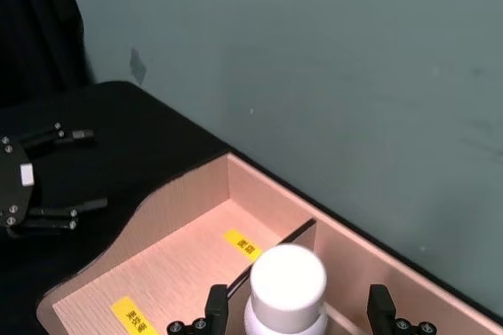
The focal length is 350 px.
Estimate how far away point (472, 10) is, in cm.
26.3
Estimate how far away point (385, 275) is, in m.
0.241
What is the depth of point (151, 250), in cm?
29.9
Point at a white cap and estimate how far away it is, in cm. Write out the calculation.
Pixel: (287, 274)
Endpoints: (287, 243), (287, 332)
Apparent span = 332 - 243 = 89 px
True span ≈ 4.1 cm
Depth = focal length · true span / apparent span = 350 · 4.1 / 89 = 16.1 cm
